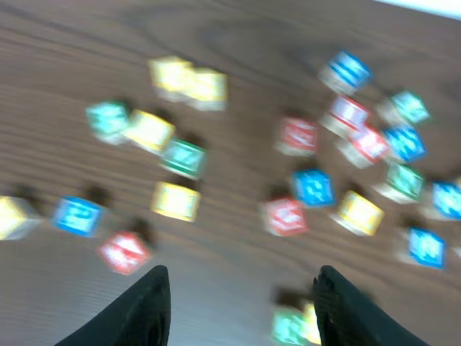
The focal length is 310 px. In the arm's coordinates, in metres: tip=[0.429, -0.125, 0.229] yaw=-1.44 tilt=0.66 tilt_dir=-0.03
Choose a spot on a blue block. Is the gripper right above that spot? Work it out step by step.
Blue block: pixel (79, 212)
Spot straight below the gripper: (210, 249)
Gap right in the picture ≈ -0.125 m
Gap up in the picture ≈ 0.034 m
Picture right, in the arm's axes = (cos(yaw), sin(yaw)) = (cos(-1.44), sin(-1.44)) = (0.130, -0.991)
Picture up, in the arm's axes = (-sin(yaw), cos(yaw)) = (0.991, 0.130)
Move = gap right × picture right + gap up × picture up = -0.125 × (0.130, -0.991) + 0.034 × (0.991, 0.130) = (0.017, 0.128) m
New position = tip + move = (0.429, -0.125) + (0.017, 0.128) = (0.446, 0.003) m
Distance to move = √(0.017² + 0.128²) = 0.129 m
Lined up (within 0.02 m)? 0.129 ≥ 0.02, so no
